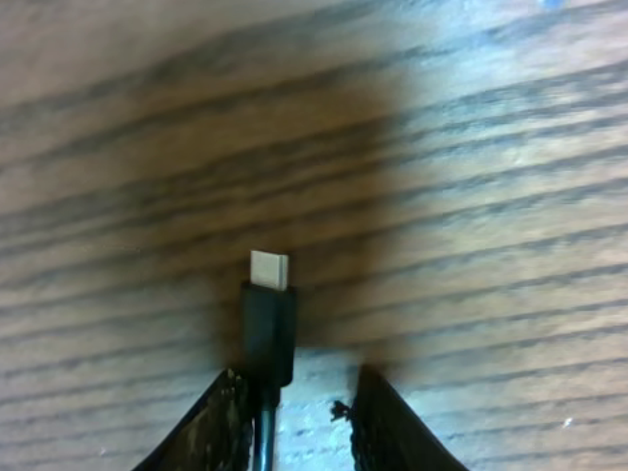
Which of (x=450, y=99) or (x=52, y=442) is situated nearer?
(x=450, y=99)

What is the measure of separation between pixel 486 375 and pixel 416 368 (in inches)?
0.62

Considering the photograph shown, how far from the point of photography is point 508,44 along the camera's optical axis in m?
0.08

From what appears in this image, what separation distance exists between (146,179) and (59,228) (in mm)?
22

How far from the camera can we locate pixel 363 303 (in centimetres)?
9.3

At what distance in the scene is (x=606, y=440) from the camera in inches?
3.99

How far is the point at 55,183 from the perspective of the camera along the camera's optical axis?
87 mm

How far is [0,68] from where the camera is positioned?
0.08m

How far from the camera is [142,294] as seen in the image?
3.66 inches

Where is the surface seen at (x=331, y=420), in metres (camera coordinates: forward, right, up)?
(0.101, 0.004, -0.043)

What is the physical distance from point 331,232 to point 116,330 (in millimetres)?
53

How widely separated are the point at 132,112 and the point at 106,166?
12mm

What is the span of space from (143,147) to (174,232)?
18 millimetres

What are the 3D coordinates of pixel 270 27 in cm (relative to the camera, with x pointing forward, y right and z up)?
(7.8, -0.8, 3.8)

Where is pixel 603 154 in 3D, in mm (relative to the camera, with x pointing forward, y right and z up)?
(84, 56, 16)

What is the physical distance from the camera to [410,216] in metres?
0.09

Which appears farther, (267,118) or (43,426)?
(43,426)

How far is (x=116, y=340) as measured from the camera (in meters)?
0.10

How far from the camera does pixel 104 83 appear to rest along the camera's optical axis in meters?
0.08

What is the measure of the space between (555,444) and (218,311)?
0.09 m
